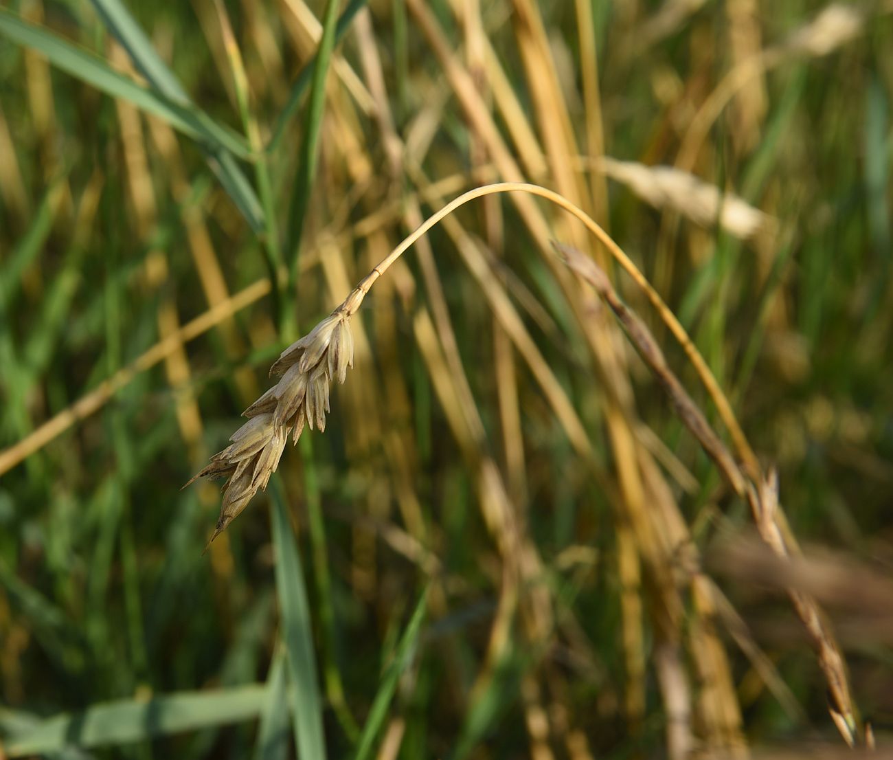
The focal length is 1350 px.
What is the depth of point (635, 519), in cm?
42.4
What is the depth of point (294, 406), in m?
0.274
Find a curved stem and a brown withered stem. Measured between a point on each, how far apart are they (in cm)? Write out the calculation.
Curved stem: pixel (618, 257), depth ~ 32.3 cm
Brown withered stem: pixel (735, 477), depth ~ 33.2 cm
Offset across the image ~ 6.1 cm
Depth offset = 33.2 - 32.3 = 0.9 cm
Total distance = sqrt(offset across the image**2 + depth offset**2) = sqrt(6.1**2 + 0.9**2) = 6.2 cm
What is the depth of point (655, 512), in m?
0.435
